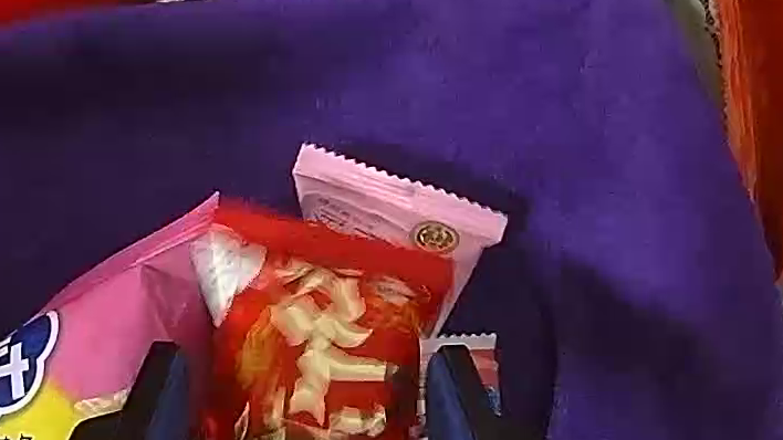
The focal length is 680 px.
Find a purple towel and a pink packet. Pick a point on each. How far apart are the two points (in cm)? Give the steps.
Purple towel: pixel (513, 72), depth ≈ 15.9 cm
Pink packet: pixel (341, 191), depth ≈ 16.4 cm
Difference across the image ≈ 5.1 cm
Depth difference = 16.4 − 15.9 = 0.5 cm
Total distance = √(difference across the image² + depth difference²) = √(5.1² + 0.5²) = 5.1 cm
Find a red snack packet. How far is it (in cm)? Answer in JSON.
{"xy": [304, 431], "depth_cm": 11.7}
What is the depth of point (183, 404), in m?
0.107
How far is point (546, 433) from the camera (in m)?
0.146
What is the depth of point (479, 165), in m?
0.164
